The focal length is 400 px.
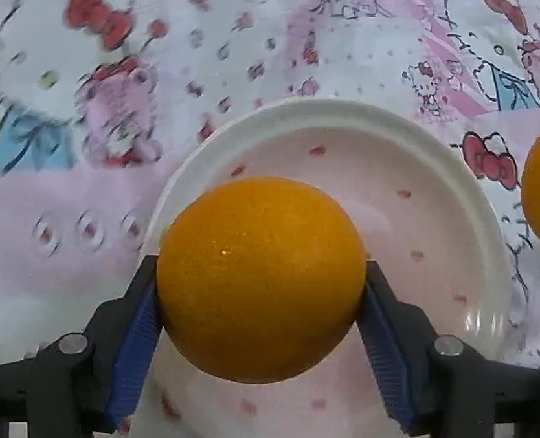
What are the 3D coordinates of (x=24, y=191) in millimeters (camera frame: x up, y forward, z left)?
(10, 167, 119)

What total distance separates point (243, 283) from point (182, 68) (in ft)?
0.500

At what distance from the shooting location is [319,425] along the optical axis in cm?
18.3

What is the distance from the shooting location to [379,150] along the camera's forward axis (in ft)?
0.718

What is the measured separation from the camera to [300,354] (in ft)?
0.331

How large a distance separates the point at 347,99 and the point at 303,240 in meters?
0.138

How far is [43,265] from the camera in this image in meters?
0.165

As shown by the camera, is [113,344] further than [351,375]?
No

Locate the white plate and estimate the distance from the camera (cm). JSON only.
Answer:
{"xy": [463, 192], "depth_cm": 21.6}

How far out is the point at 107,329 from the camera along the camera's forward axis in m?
0.087

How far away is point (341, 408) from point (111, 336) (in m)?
0.149

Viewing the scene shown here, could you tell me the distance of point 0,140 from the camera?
16.7 cm

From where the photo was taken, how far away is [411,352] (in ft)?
0.264

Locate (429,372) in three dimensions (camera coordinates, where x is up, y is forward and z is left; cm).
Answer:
(-3.3, 7.5, -3.3)

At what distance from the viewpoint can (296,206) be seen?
0.102 metres

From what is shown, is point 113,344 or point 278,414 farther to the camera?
point 278,414

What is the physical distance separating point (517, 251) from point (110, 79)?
0.878 feet

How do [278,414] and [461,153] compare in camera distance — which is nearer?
[278,414]
